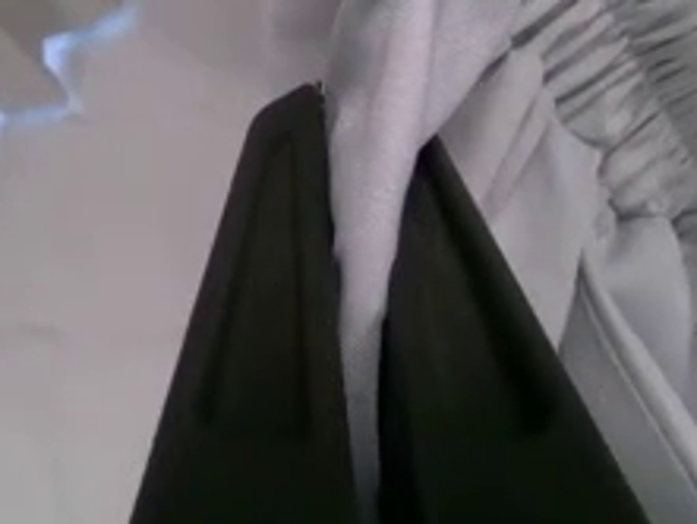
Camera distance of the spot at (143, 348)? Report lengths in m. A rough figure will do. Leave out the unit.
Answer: 1.2
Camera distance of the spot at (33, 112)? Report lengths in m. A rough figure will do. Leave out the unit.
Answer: 1.5
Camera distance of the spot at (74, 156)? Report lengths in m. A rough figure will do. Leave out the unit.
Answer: 1.4
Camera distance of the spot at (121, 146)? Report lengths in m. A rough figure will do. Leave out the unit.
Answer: 1.4
